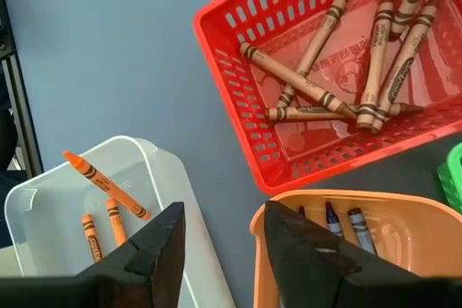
Please tell me the depth of the orange tray located at <385, 238> as seen from the camera. In m, please. Format: JSON
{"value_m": 0.185}
How far left/right must the TCP travel to sit in line with the orange tray located at <385, 238> (m)? Format: JSON Count left as positive.
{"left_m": -0.107}
vertical offset of the orange tray located at <385, 238> from the tool axis in the end effector's frame (m)? Format: JSON Count down as positive.
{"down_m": 0.054}
